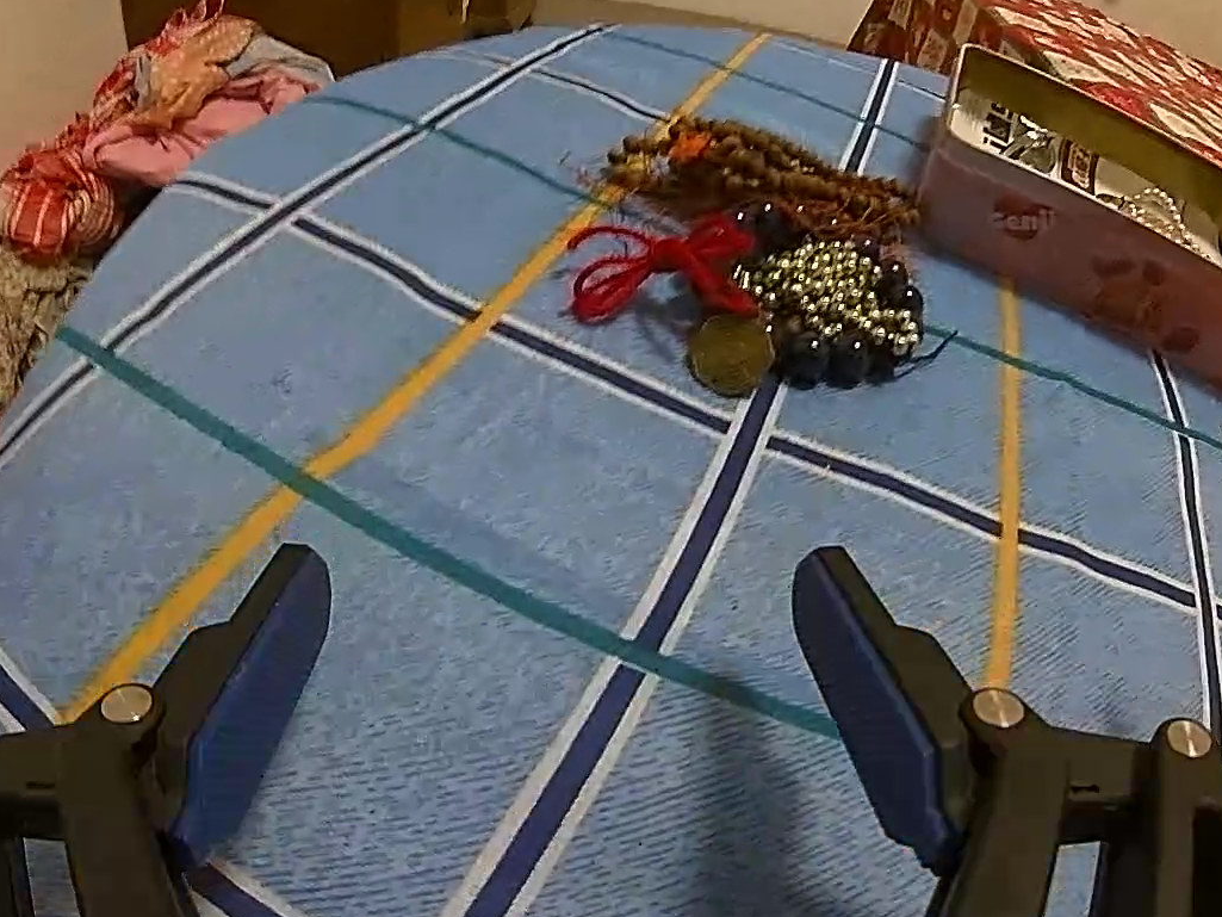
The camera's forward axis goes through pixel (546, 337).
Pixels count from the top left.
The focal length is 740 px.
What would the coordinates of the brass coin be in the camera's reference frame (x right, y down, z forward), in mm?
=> (48, -2, 198)
